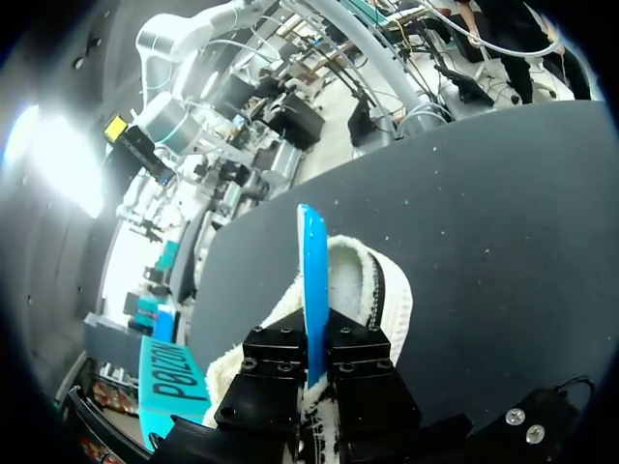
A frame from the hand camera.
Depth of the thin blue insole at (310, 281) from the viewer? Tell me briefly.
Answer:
Looks like 8.8 centimetres.
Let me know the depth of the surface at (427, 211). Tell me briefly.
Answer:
Roughly 15.0 centimetres.
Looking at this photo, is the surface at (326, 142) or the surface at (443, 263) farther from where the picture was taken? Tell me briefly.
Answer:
The surface at (326, 142) is farther.
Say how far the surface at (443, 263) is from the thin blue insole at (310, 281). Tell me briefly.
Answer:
It comes to 10.0 centimetres.
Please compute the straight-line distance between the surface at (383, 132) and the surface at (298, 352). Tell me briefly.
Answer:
Straight line: 102.3 centimetres.
